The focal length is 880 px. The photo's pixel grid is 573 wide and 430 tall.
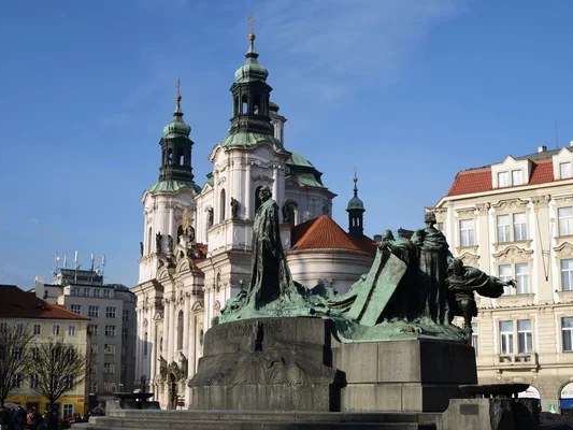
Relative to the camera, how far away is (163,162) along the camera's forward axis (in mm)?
74782

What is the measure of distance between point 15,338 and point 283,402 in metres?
45.1

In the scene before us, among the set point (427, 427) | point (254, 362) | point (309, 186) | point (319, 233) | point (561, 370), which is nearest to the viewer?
point (427, 427)

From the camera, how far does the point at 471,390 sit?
11.3 metres

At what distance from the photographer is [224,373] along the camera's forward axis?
1429 cm

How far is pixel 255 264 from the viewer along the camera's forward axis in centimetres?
1547

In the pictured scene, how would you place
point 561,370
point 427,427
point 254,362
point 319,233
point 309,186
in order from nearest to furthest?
1. point 427,427
2. point 254,362
3. point 561,370
4. point 319,233
5. point 309,186

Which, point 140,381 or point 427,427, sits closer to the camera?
point 427,427

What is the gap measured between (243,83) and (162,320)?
21652mm

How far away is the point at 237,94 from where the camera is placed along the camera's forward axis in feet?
204

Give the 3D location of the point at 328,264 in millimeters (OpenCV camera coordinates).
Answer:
(2670, 3184, 55992)

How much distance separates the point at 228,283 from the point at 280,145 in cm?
1043

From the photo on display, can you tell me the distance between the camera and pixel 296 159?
75060 millimetres

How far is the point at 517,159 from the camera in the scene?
4243cm

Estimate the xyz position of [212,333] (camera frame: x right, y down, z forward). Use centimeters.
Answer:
(-131, 210, 1557)

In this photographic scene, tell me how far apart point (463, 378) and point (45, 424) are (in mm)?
19244

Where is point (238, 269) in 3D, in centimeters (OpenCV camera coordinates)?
(-317, 356, 5770)

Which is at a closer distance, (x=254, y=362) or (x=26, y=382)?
(x=254, y=362)

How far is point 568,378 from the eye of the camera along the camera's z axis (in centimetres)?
3803

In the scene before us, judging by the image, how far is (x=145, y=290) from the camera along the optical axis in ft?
242

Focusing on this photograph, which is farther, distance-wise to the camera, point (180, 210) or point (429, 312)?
point (180, 210)

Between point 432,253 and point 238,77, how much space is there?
162ft

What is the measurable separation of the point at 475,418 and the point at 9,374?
154ft
